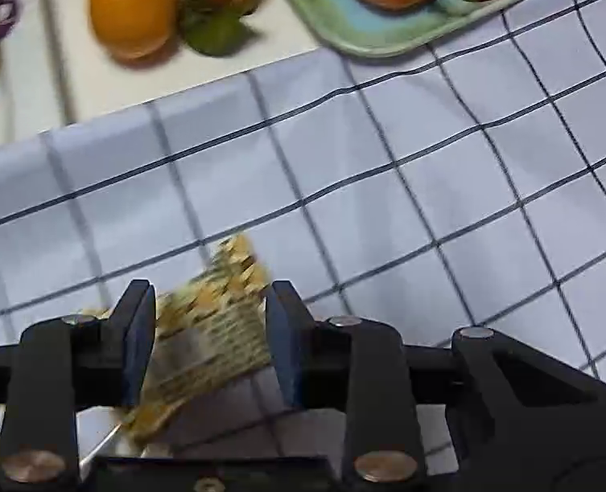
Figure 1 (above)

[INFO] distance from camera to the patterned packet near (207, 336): 20 centimetres
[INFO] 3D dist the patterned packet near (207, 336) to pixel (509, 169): 14 centimetres
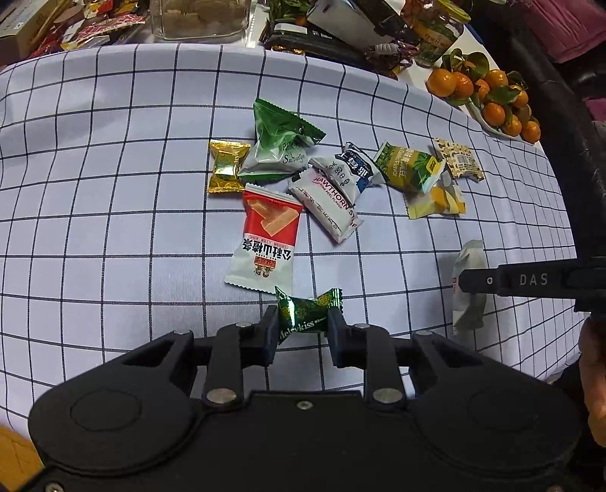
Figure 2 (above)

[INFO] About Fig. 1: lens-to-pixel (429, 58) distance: 25 centimetres
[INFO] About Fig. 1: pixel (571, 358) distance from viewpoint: 22 centimetres
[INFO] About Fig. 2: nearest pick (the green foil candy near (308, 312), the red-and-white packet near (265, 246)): The green foil candy
